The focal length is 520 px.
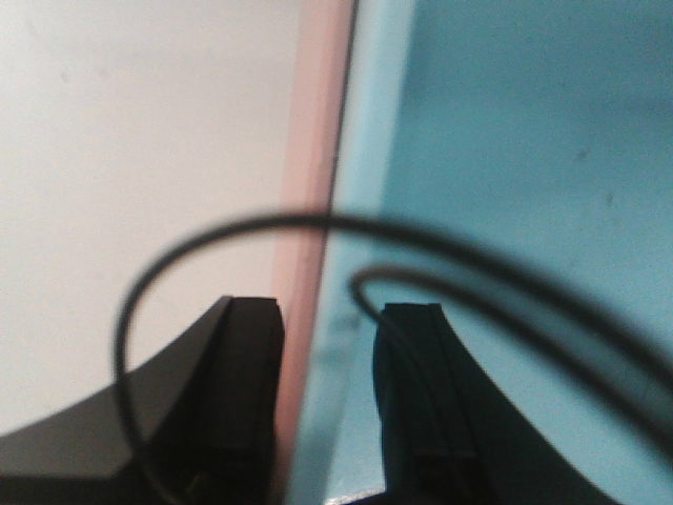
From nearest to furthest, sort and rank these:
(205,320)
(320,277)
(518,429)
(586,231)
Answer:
(518,429), (205,320), (320,277), (586,231)

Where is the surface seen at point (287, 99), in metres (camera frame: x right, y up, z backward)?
(-0.015, 0.053, -0.212)

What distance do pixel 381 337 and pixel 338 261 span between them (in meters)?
0.092

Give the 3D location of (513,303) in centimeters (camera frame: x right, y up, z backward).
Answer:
(8.0, -3.2, -22.2)

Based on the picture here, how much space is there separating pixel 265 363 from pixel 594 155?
0.164 meters

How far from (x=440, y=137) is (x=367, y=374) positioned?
0.099m

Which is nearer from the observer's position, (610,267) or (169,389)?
(169,389)

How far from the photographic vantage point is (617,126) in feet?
0.650

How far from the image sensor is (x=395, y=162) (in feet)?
0.651

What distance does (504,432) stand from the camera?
0.247 feet

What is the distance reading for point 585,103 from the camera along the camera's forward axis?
0.195 metres

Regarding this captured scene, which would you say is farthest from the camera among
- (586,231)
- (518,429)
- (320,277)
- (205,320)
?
(586,231)

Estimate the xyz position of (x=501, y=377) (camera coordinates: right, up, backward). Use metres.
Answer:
(0.075, -0.063, -0.221)

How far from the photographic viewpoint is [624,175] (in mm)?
203

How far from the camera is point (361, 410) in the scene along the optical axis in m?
0.214

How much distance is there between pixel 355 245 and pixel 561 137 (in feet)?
0.288

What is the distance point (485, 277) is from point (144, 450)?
0.177m

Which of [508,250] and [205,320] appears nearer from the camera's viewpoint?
[205,320]

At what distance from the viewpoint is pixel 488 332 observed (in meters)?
0.217

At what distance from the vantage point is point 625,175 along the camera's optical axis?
0.203 metres

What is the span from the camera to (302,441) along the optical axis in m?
0.091

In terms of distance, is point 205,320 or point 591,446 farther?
point 591,446

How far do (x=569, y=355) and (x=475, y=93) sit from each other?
0.121 metres
